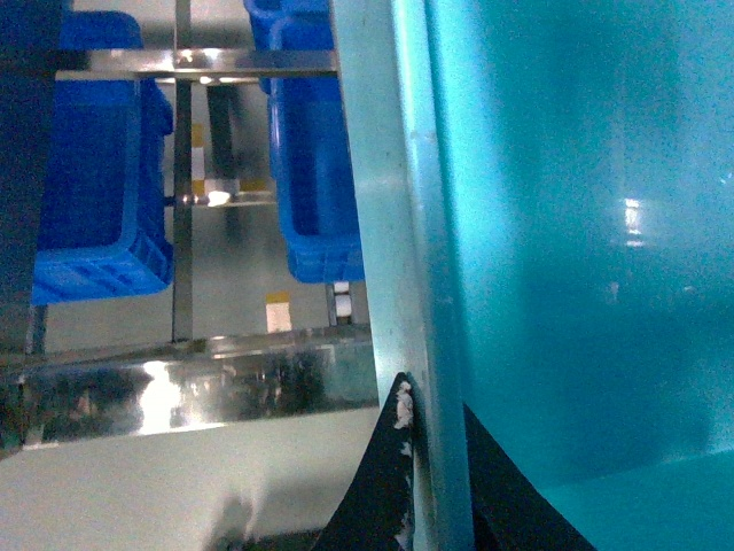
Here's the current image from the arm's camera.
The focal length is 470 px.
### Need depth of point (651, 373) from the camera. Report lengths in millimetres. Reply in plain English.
Relative to the camera, point (651, 373) sits at a depth of 180 millimetres.

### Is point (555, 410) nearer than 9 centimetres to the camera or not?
No.

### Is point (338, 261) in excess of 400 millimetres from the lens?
Yes.

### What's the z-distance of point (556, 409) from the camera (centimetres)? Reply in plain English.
In camera coordinates, point (556, 409) has a depth of 16.8 centimetres.

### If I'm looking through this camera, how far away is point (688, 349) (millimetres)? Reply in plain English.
Point (688, 349) appears at a camera distance of 184 millimetres.

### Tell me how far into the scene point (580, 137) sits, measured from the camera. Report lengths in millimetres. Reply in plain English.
In this image, the depth of point (580, 137) is roughly 170 millimetres.

